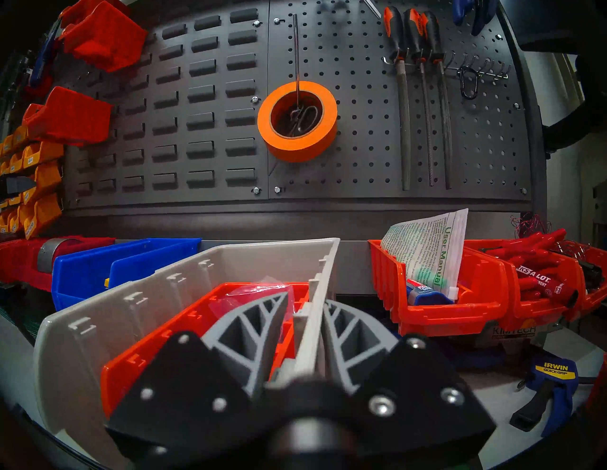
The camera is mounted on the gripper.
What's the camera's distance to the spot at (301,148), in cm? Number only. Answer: 30.4
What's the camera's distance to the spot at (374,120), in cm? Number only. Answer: 35.1
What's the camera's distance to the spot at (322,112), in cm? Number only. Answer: 30.9
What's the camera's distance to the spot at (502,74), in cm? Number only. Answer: 31.4
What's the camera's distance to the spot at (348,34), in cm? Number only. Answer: 34.2
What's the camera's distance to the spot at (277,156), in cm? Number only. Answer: 34.0
